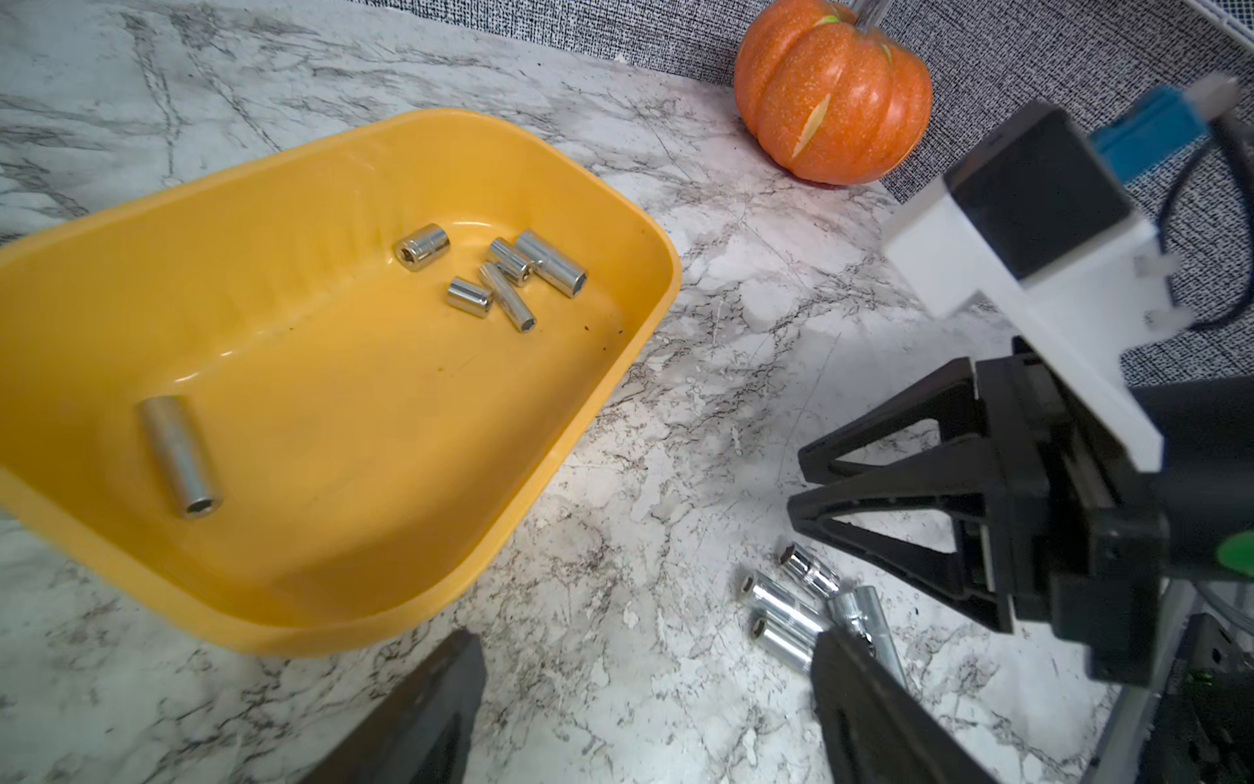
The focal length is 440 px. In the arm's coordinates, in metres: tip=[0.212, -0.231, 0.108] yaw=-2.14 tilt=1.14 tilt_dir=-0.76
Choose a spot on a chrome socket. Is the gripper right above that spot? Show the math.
Chrome socket: at (559, 270)
Spot straight below the gripper: (547, 687)
Offset right in the image ≈ -0.021 m (measured parallel to the ground, though from here the point appears right of the landing spot)
Offset up in the image ≈ 0.196 m
Image right, in the arm's axes = (cos(yaw), sin(yaw)) = (cos(-2.14), sin(-2.14)) = (-0.539, -0.842)
Image up, in the arm's axes = (-sin(yaw), cos(yaw)) = (0.842, -0.539)
Move = offset right · image right + offset up · image up = -0.021 · (-0.539, -0.842) + 0.196 · (0.842, -0.539) = (0.176, -0.088) m
Goal = tip + move = (0.212, -0.231) + (0.176, -0.088) = (0.388, -0.319) m
Length of the move = √(0.176² + (-0.088)²) = 0.197 m
Lined up (within 0.02 m)? 0.197 ≥ 0.02, so no
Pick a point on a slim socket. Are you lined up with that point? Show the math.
Slim socket: at (511, 303)
Spot straight below the gripper: (547, 687)
Offset right in the image ≈ -0.043 m
Offset up in the image ≈ 0.165 m
Image right, in the arm's axes = (cos(yaw), sin(yaw)) = (cos(-2.14), sin(-2.14)) = (-0.539, -0.842)
Image up, in the arm's axes = (-sin(yaw), cos(yaw)) = (0.842, -0.539)
Move = offset right · image right + offset up · image up = -0.043 · (-0.539, -0.842) + 0.165 · (0.842, -0.539) = (0.162, -0.053) m
Goal = tip + move = (0.212, -0.231) + (0.162, -0.053) = (0.374, -0.284) m
Length of the move = √(0.162² + (-0.053)²) = 0.170 m
Lined up (within 0.02 m)? 0.170 ≥ 0.02, so no
